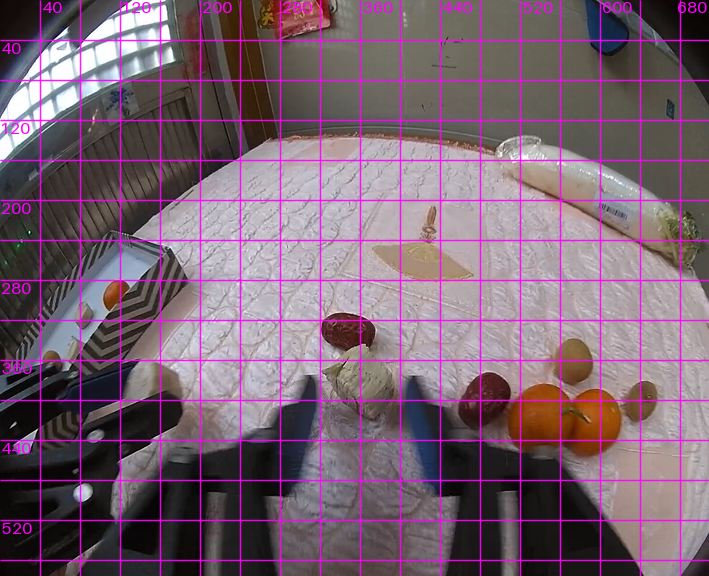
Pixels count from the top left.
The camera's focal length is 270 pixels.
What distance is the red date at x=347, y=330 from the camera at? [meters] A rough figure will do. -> That's 0.14 m.
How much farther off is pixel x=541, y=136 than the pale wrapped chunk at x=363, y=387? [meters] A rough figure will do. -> 0.28 m more distance.
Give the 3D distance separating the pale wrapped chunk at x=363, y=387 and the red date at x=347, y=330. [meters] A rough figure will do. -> About 0.04 m apart.
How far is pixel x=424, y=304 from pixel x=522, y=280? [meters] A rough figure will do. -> Close to 0.08 m.
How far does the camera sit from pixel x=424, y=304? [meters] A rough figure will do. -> I'd estimate 0.17 m.
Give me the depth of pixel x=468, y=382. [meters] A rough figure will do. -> It's about 0.13 m away.
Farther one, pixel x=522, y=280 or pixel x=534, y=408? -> Pixel x=522, y=280 is farther.
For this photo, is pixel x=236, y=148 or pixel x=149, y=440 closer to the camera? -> Pixel x=149, y=440 is nearer.
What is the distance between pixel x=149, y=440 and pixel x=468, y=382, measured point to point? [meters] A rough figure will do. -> approx 0.16 m
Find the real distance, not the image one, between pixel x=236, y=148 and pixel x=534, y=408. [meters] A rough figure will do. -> Around 0.80 m, point to point.
